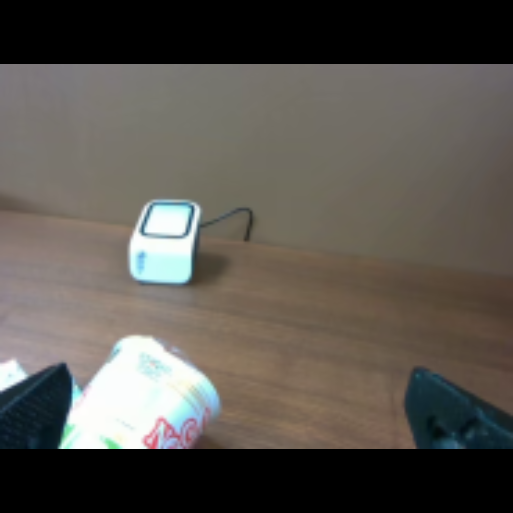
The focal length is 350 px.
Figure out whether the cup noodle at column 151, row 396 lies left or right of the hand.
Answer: left
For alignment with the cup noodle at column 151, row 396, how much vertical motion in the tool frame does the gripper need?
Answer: down: 10 cm
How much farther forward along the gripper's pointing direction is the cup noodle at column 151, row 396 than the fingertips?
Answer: 9 cm
